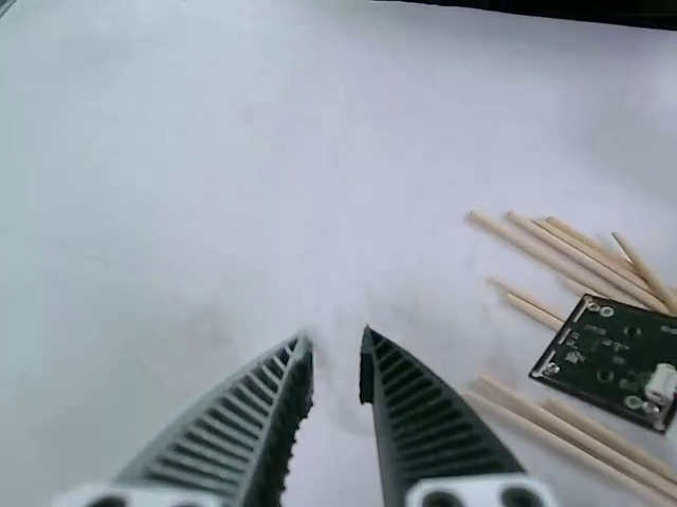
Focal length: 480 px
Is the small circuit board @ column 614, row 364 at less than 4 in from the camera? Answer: No
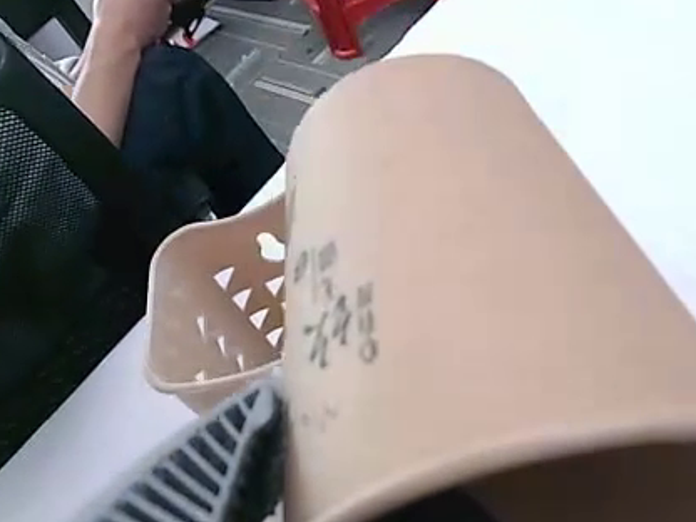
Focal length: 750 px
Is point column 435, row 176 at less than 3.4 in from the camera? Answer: No
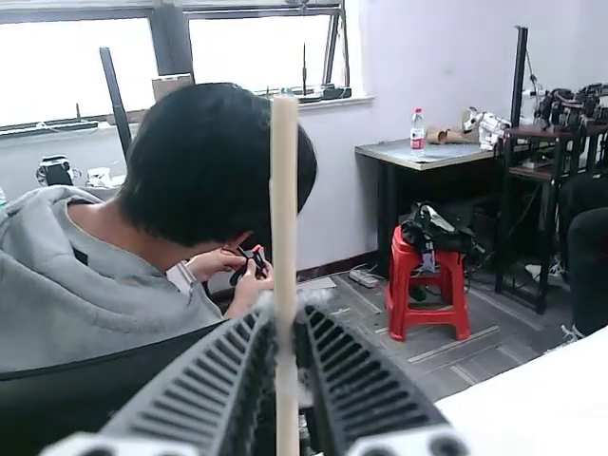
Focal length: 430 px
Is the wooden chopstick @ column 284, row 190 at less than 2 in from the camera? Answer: No
